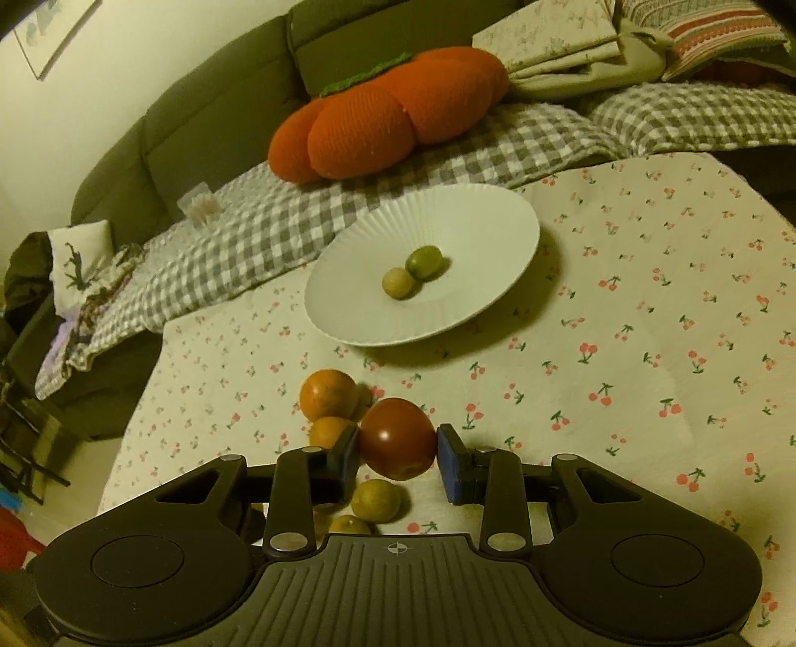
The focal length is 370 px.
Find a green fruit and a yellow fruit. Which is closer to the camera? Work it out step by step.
Green fruit: pixel (424, 261), depth ≈ 31.4 cm
Yellow fruit: pixel (327, 394), depth ≈ 24.2 cm
Depths: 24.2 < 31.4
Answer: yellow fruit
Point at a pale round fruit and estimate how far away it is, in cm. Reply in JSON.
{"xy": [347, 524], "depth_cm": 18.7}
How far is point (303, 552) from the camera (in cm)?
5.6
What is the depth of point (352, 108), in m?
0.358
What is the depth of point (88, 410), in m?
0.855
